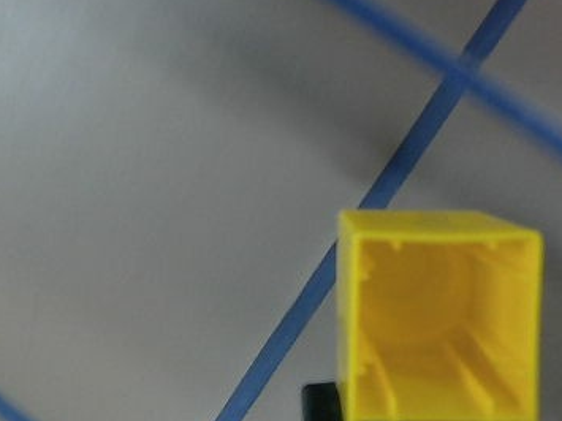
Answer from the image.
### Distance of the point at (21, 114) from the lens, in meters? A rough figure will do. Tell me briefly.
From the viewpoint of this photo, the point at (21, 114) is 0.34 m away.

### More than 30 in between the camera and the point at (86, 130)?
no

